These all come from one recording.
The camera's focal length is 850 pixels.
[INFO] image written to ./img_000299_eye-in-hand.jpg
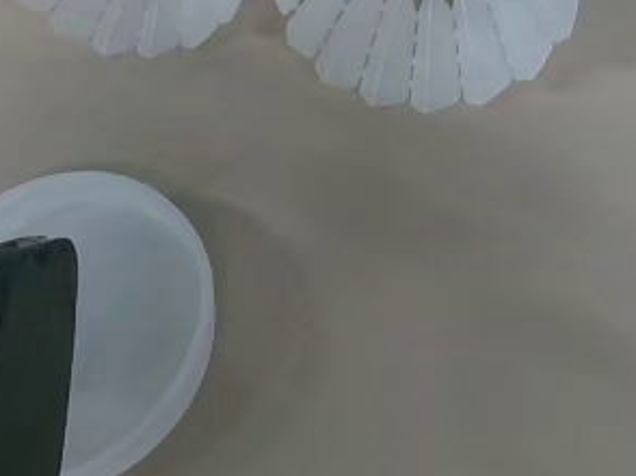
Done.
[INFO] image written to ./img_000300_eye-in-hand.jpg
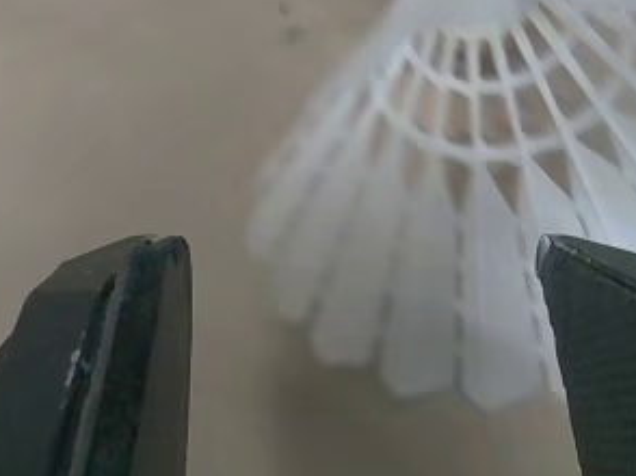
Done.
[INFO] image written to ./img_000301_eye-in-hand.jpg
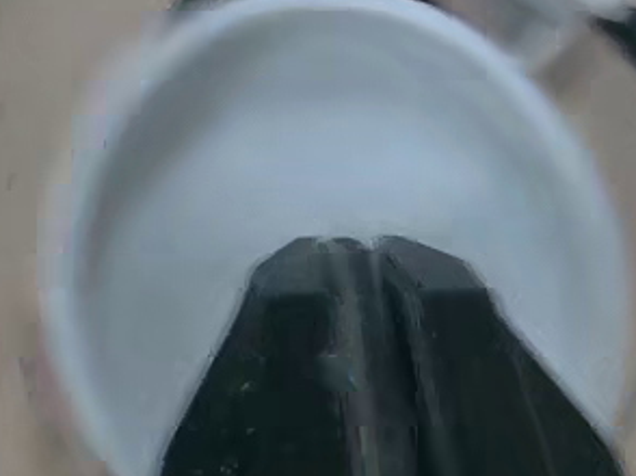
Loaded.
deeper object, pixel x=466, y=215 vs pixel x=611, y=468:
pixel x=466, y=215
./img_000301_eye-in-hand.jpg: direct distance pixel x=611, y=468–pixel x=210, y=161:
5.8 cm
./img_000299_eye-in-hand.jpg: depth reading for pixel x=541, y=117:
16.5 cm
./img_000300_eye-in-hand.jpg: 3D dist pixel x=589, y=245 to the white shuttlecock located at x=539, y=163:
1.8 cm
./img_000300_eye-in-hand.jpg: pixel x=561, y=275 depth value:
10.8 cm
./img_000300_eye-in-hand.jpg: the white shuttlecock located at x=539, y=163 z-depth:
12.3 cm
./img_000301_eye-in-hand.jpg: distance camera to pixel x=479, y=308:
7.4 cm
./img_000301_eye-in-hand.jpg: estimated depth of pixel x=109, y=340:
9.3 cm
